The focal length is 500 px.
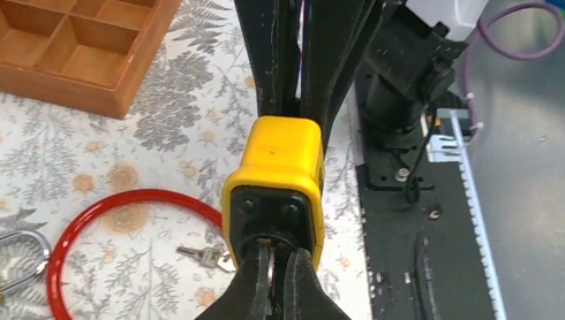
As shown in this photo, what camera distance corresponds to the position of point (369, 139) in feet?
1.786

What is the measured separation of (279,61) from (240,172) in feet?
0.134

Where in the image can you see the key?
(268, 298)

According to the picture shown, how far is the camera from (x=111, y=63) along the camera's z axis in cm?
57.4

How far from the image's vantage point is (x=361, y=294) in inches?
18.10

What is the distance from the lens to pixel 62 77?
0.505 m

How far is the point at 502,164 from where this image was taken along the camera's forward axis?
1.827ft

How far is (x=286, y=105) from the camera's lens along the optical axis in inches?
6.63

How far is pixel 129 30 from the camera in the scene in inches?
21.62

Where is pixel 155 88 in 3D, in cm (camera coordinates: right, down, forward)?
(-14.4, -8.1, 56.8)

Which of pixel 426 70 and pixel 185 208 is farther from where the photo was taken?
pixel 185 208

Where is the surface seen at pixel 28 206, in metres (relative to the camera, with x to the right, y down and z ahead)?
(-0.245, 0.045, 0.474)

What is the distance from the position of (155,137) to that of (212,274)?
16.6 cm

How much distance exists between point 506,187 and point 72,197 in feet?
1.494

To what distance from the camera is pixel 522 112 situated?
60.2 centimetres

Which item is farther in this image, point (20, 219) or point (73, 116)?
point (73, 116)

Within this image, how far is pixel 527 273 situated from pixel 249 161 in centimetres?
44.0

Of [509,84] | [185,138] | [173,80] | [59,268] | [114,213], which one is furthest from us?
[509,84]
